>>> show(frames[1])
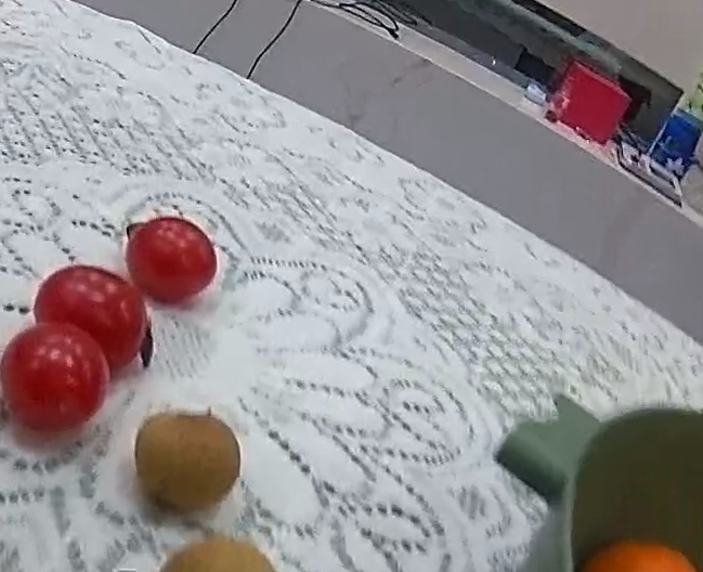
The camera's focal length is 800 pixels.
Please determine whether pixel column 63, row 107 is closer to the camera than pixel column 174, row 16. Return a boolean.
True
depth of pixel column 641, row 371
Depth: 0.441 m.
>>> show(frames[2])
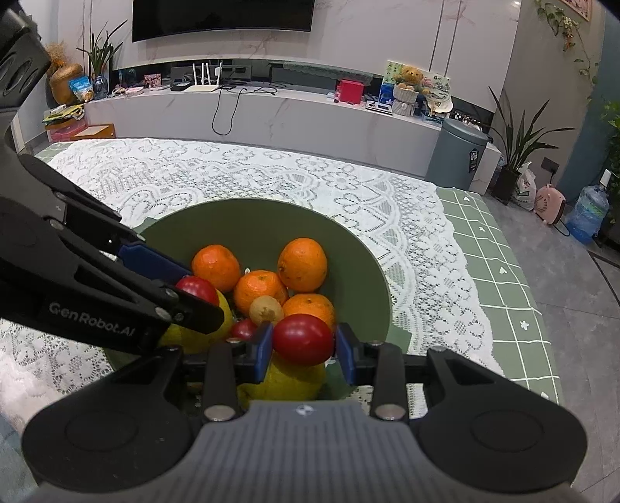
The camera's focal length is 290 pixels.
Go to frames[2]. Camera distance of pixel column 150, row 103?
The depth is 1.442 m.
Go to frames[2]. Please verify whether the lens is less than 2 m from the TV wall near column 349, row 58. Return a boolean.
True
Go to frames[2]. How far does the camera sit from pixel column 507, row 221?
Approximately 1.360 m.
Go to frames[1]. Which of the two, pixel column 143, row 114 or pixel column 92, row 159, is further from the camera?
That's pixel column 143, row 114.
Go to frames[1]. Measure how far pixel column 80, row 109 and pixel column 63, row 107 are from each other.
Straight line: 0.009 m.
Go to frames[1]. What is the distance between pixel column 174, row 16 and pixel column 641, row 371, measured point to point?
Roughly 1.388 m.
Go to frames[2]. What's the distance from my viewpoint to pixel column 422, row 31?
1.159 m.
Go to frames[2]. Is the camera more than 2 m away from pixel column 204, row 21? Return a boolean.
False
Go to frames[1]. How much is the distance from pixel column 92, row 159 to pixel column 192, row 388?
I get 0.153 m.
